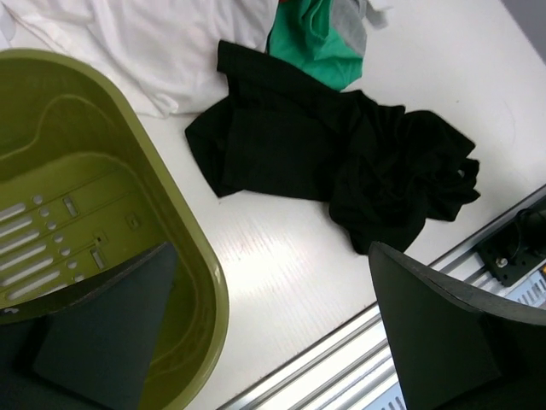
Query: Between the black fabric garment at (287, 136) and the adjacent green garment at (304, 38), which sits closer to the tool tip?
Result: the black fabric garment
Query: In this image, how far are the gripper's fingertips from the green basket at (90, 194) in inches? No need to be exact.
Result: 12 in
